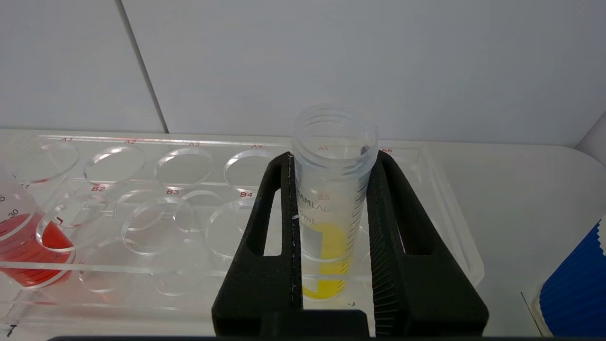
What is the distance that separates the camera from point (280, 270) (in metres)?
0.091

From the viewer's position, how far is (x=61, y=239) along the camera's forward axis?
160mm

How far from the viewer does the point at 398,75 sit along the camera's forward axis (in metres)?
0.254

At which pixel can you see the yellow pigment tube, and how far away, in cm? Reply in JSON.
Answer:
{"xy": [331, 189], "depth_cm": 12.5}

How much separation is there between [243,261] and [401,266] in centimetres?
4.7

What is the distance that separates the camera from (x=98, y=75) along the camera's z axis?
0.259 metres

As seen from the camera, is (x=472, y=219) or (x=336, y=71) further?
(x=336, y=71)

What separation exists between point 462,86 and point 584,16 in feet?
0.285

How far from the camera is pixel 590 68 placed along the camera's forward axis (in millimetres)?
247

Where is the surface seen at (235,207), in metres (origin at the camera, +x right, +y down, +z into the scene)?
(-0.049, 0.023, 0.217)

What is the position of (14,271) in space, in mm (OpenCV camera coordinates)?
(-142, 47, 150)

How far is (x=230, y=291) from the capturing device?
84 mm

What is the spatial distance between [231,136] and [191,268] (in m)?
0.147

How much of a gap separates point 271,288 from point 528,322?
0.574ft

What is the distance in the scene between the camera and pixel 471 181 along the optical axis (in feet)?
0.850

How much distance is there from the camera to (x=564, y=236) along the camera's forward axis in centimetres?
22.2

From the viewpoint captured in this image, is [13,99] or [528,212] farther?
[13,99]

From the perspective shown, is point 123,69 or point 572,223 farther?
point 123,69
